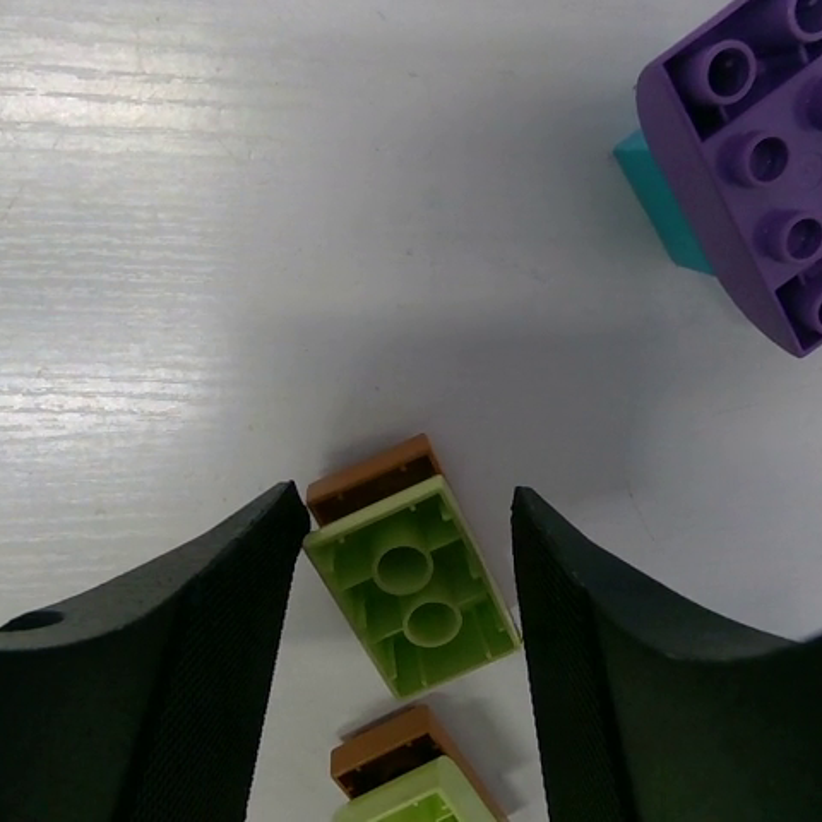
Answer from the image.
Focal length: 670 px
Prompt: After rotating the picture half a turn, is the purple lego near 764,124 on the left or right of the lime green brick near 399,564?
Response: left

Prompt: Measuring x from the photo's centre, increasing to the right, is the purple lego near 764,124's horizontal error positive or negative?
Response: positive

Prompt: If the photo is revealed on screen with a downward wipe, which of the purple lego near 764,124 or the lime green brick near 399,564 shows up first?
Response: the purple lego

